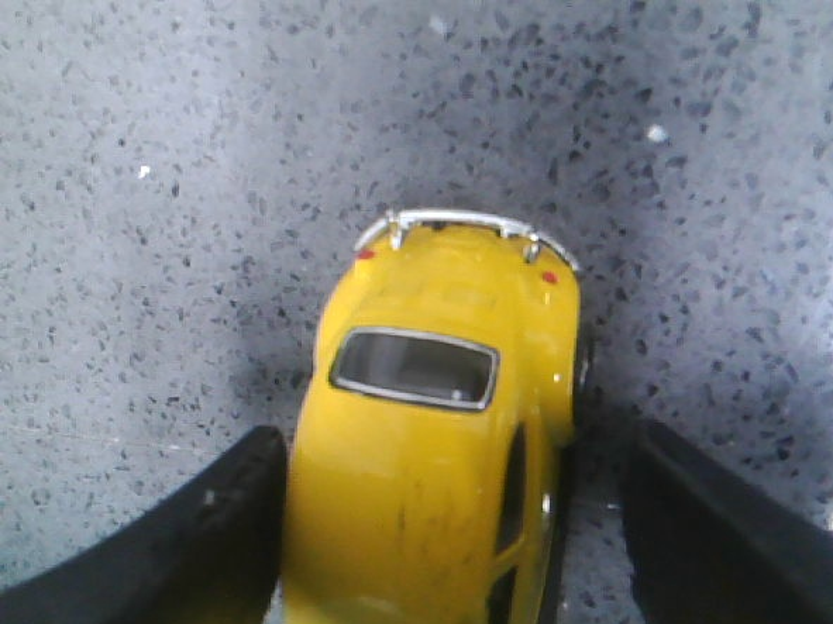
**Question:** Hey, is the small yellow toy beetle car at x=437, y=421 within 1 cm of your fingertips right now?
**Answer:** nope

